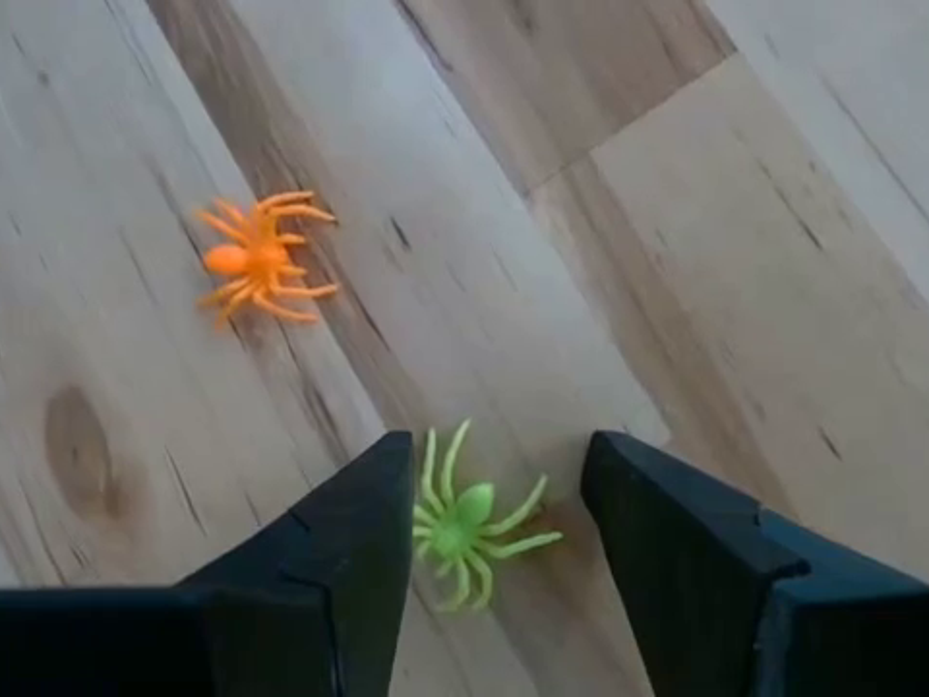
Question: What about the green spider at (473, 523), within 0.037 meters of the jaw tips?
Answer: yes

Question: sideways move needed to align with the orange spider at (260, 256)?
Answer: left: 4.2 centimeters

